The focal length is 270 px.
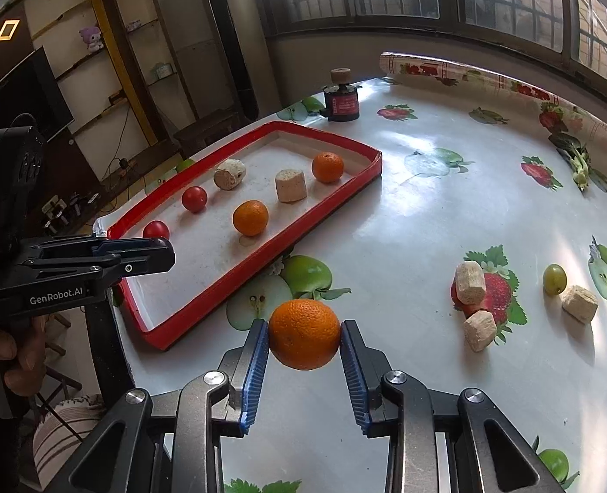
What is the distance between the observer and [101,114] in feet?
4.478

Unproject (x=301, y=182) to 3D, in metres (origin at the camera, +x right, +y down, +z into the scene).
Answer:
(-0.002, -0.067, 0.275)

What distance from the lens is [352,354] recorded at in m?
0.089

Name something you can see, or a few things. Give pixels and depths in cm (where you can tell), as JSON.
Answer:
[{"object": "green grape", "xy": [554, 278]}, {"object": "tray", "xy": [252, 272], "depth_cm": 21.9}, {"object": "orange", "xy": [304, 333], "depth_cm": 10.8}]

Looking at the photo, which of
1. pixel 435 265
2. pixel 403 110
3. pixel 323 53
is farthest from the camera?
pixel 323 53

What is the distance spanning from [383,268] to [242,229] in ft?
0.441

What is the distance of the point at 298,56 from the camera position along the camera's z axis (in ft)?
5.354

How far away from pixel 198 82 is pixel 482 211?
2.131m

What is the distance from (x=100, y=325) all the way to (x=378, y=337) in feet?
0.898

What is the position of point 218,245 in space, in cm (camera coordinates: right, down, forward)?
(-8.7, -0.1, 26.5)

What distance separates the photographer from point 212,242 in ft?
0.881

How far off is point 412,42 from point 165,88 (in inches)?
66.30

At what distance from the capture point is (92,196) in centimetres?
148.8

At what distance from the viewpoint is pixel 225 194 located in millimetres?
324

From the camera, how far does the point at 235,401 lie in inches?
2.62

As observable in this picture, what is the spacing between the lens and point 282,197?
282 mm

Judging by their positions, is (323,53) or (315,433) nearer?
(315,433)

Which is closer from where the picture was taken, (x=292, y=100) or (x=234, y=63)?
(x=234, y=63)
